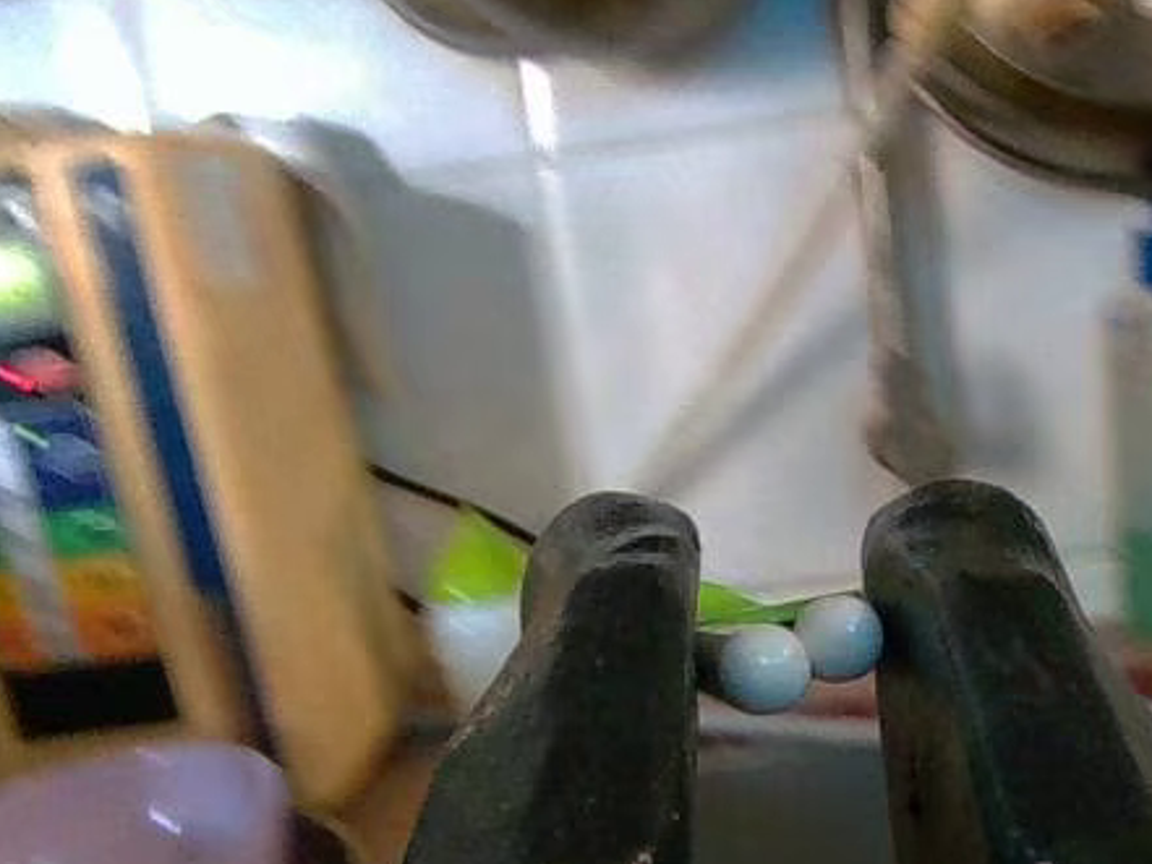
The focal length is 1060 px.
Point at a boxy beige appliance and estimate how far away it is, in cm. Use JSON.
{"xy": [121, 539], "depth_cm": 39.1}
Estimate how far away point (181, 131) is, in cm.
37.8
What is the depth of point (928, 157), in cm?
50.3
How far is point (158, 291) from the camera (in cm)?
37.1
